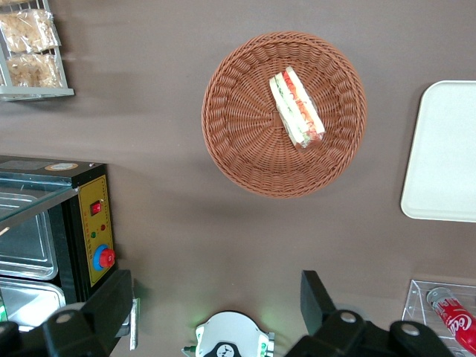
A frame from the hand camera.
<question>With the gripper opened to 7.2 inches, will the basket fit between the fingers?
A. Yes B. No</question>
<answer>B</answer>
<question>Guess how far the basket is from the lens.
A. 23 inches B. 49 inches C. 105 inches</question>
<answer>A</answer>
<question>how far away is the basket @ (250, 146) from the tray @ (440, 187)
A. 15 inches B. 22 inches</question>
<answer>A</answer>
